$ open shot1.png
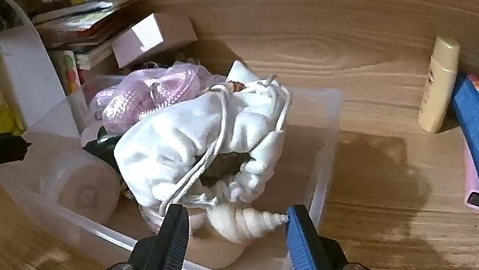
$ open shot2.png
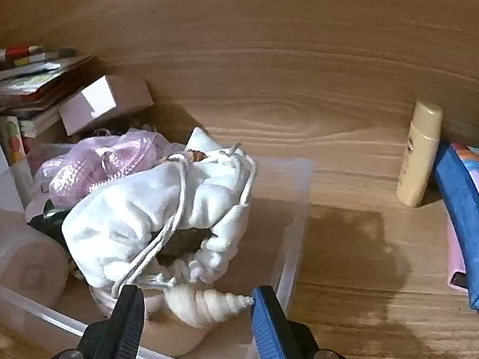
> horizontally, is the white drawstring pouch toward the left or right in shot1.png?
Left
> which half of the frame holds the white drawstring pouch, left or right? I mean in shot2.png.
Left
